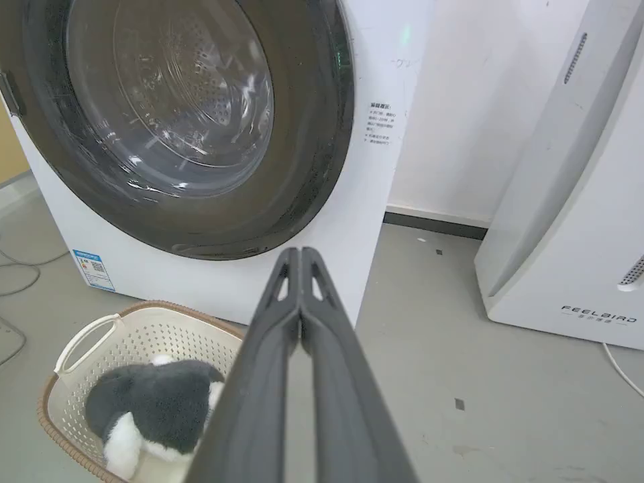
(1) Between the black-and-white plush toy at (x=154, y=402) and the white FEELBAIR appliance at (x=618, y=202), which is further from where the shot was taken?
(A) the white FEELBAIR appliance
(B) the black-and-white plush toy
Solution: (A)
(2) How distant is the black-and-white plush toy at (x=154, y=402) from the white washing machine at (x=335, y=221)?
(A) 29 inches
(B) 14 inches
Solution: (B)
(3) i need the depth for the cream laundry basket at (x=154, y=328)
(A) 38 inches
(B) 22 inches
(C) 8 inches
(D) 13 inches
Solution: (B)
